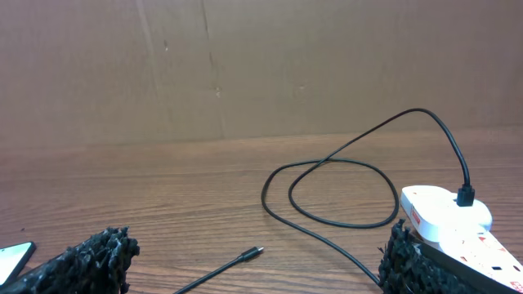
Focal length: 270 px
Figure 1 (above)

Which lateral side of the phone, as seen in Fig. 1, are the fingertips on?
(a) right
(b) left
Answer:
(a) right
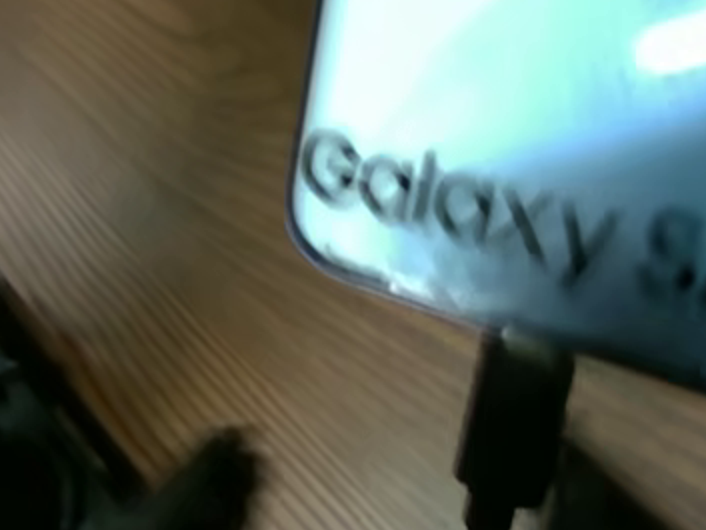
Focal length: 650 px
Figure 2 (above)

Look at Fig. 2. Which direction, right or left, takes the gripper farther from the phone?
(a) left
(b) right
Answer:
(a) left
